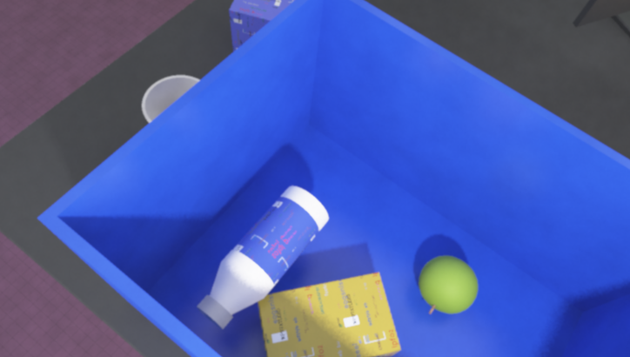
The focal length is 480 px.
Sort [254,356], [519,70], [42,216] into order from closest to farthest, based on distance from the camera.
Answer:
[42,216]
[254,356]
[519,70]

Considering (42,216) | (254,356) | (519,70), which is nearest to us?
(42,216)

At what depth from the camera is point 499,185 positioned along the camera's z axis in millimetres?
467

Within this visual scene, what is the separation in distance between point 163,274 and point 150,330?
5.6cm

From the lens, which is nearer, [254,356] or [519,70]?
[254,356]

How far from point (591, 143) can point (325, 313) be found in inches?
10.45

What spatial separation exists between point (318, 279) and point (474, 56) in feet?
1.334

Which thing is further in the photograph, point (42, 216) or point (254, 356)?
point (254, 356)

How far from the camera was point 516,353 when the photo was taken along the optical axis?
50.3cm

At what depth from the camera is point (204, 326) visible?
49.3cm

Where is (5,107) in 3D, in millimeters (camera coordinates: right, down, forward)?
(-1009, -232, 1602)

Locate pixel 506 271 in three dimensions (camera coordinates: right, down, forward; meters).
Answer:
(0.218, 0.105, 0.545)

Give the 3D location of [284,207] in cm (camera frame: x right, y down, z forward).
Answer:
(-2.8, 2.7, 44.8)

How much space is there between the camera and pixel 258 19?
0.597 metres

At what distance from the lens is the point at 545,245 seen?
0.489 metres

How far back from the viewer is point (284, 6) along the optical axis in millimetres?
606

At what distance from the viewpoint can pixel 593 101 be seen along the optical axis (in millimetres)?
677

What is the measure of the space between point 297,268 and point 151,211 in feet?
0.597

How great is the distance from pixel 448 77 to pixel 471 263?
0.777ft

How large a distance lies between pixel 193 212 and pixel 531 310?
1.236 feet

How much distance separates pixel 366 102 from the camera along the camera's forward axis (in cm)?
50.7

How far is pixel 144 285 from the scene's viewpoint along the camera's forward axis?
48.6cm
